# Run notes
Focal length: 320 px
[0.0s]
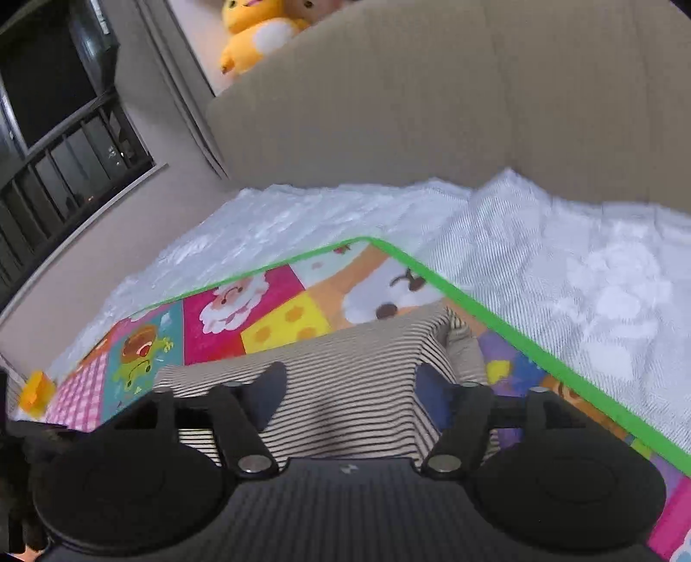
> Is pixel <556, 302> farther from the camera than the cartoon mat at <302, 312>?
no
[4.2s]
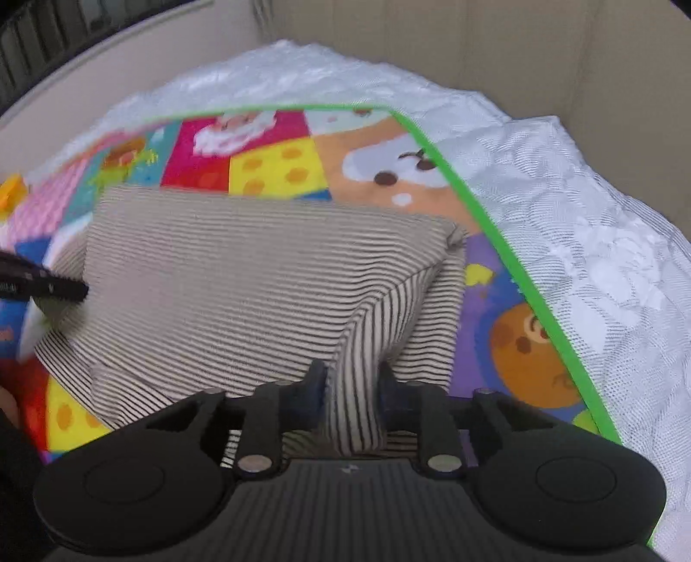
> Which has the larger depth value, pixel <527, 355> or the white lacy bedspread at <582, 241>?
the white lacy bedspread at <582, 241>
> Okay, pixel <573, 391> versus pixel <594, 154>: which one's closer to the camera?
pixel <573, 391>
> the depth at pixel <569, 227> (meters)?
approx. 0.252 m
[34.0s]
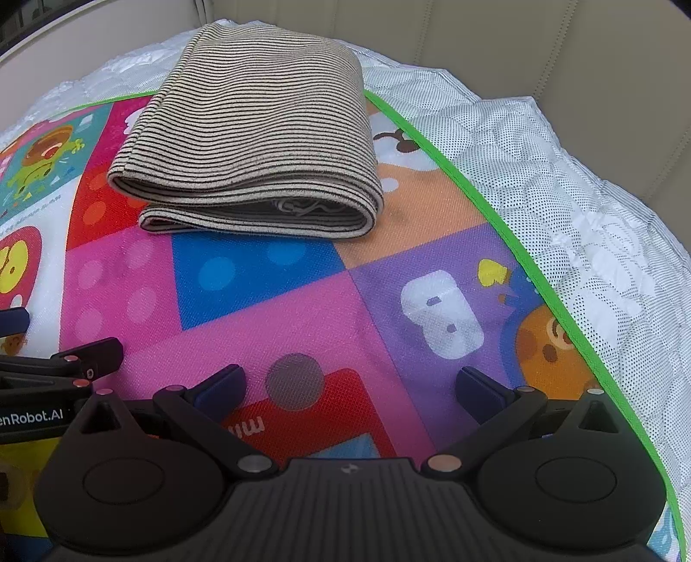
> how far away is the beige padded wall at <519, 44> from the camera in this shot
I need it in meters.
approx. 0.255 m
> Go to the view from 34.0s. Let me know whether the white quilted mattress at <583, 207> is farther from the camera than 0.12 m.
yes
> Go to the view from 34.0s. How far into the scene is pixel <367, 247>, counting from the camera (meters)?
approx. 0.178 m
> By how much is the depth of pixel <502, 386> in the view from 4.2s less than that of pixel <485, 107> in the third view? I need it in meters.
0.120 m
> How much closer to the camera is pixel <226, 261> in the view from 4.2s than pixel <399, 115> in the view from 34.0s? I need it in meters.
0.084 m
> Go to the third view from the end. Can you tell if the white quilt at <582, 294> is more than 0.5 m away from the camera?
no
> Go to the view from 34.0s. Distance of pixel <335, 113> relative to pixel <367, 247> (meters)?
approx. 0.084 m
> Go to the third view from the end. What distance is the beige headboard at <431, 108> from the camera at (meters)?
approx. 0.373 m
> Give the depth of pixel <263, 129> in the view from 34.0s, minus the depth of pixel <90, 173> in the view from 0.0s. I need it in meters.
-1.058 m
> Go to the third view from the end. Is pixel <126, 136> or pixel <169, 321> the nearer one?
pixel <169, 321>
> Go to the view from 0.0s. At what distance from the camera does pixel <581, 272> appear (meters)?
approx. 0.237 m
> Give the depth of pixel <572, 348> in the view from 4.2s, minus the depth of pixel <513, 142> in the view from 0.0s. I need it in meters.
-0.147 m
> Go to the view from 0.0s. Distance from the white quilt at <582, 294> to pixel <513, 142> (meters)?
approx. 0.213 m
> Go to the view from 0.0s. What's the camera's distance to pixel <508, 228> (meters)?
approx. 0.310 m
